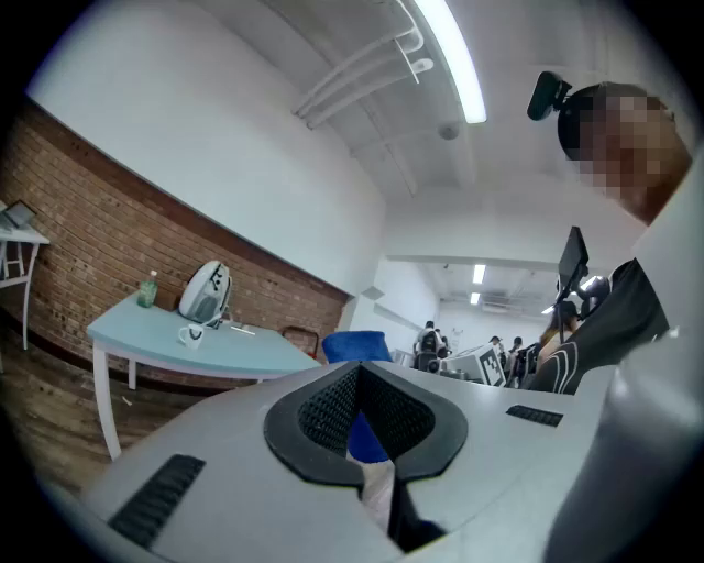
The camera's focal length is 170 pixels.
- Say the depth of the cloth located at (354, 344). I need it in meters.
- 0.176 m
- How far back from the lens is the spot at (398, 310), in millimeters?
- 3297 mm
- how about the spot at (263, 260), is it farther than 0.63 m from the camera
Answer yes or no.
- yes
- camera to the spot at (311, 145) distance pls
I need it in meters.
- 1.423 m
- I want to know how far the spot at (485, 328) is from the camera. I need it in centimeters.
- 430.9 cm
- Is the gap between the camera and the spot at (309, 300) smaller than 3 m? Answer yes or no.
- yes
